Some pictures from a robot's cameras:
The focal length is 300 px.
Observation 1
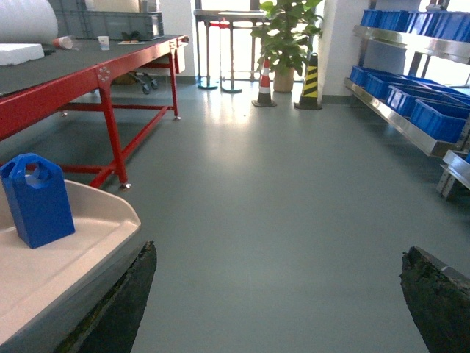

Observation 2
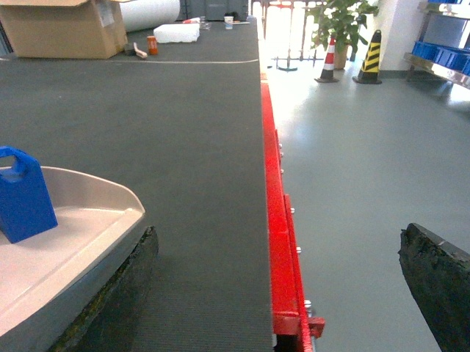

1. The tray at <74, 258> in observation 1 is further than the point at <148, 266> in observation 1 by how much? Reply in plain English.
The gap is 22.2 cm.
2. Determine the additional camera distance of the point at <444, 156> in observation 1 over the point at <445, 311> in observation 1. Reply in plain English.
By about 173.4 cm.
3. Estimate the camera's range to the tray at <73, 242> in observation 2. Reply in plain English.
Estimated at 30.6 cm.
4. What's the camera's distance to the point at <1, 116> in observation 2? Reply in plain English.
80.8 cm from the camera.
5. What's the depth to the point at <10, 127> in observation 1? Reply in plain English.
It's about 104.5 cm away.
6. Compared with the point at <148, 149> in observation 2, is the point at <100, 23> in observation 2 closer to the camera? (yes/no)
no
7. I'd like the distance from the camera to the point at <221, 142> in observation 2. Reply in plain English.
Maybe 68.1 cm.
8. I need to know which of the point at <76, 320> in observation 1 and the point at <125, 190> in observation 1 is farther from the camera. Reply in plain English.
Farther: the point at <125, 190> in observation 1
